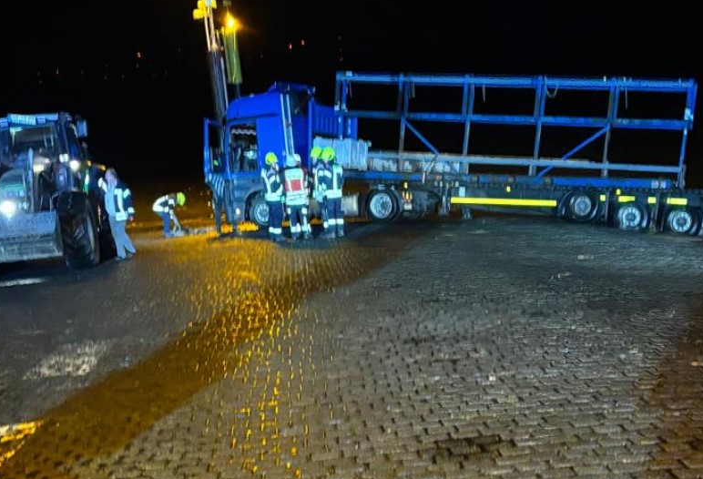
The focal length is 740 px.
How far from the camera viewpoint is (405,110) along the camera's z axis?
1848cm

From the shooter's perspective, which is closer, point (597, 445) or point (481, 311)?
point (597, 445)

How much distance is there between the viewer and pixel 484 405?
211 inches

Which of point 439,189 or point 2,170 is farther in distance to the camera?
point 439,189

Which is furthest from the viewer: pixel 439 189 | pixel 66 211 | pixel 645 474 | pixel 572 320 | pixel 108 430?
pixel 439 189

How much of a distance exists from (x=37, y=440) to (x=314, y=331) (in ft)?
9.19

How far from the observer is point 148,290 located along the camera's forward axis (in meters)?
10.5

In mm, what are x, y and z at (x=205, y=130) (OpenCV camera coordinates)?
(-3475, -2637, 18227)

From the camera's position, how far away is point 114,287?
1094cm

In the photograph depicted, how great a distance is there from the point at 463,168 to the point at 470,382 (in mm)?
12808

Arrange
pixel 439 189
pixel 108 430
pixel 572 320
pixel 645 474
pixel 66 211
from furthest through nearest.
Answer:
1. pixel 439 189
2. pixel 66 211
3. pixel 572 320
4. pixel 108 430
5. pixel 645 474

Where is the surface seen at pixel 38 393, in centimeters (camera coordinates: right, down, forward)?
(-257, 127, 654)

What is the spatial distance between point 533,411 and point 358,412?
4.12 feet

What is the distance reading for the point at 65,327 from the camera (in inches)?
345

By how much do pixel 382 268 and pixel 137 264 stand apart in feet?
14.8

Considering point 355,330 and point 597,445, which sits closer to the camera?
point 597,445

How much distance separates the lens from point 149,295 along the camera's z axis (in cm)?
1007

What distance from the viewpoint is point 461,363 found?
6323mm

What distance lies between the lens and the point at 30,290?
1112 centimetres

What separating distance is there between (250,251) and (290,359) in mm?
6684

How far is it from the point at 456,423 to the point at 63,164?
1037cm

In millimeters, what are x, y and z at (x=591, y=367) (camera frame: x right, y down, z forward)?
(1999, 1068, 5991)

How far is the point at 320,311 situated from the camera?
8.43 m
